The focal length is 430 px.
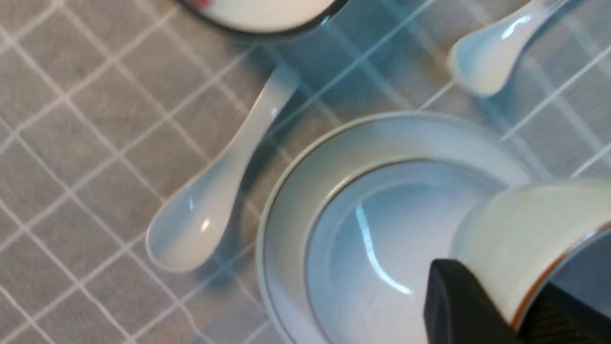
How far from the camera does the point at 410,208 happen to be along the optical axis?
26.6 centimetres

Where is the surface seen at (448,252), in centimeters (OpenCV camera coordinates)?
(8.3, 4.5, 26.8)

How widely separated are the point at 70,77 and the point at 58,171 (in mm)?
58

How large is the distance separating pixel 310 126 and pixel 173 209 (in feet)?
0.32

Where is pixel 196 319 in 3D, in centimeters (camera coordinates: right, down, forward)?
(-7.4, 8.8, 27.3)

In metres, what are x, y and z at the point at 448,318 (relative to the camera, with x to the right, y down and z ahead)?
(0.029, 0.030, 0.094)

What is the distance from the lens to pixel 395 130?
254 millimetres

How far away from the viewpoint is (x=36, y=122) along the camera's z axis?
0.27 metres

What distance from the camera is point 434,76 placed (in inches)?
10.55

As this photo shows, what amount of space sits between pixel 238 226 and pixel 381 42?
144 mm

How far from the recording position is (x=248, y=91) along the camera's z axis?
26.6 cm

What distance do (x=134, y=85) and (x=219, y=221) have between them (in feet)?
0.32

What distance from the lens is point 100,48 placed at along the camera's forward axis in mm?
264

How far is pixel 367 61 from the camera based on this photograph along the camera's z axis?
0.876 ft

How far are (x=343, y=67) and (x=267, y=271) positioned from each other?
0.435 ft

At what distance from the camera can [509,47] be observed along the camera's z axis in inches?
10.24

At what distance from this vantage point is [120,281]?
27.1 centimetres

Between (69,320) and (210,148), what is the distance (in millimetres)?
140
